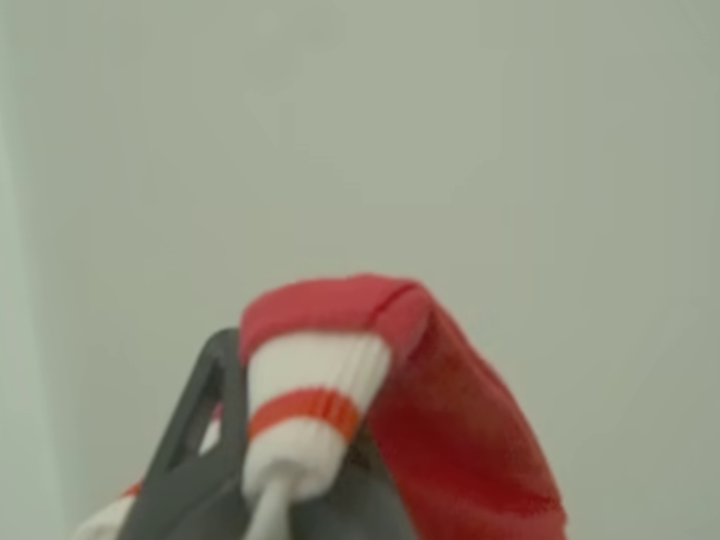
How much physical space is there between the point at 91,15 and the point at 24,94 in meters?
0.073

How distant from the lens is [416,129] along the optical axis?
1.603 feet

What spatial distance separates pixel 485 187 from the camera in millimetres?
487

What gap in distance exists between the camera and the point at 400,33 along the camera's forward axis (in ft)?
1.584

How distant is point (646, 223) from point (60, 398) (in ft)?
1.384

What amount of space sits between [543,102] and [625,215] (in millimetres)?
81

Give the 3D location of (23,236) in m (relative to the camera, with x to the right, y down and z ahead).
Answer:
(-0.240, -0.025, 0.548)

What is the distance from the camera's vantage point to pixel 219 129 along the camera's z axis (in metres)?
0.515

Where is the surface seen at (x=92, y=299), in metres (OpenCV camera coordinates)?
(-0.192, 0.020, 0.552)

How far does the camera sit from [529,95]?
473mm

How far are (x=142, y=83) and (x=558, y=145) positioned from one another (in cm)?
26.8

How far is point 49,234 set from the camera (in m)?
0.549

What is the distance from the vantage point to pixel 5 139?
1.774 ft

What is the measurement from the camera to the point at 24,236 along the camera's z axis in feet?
1.802

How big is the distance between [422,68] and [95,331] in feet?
0.950

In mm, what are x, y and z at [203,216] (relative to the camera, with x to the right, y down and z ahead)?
(-105, -36, 526)

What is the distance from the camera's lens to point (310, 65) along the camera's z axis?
49.6 centimetres
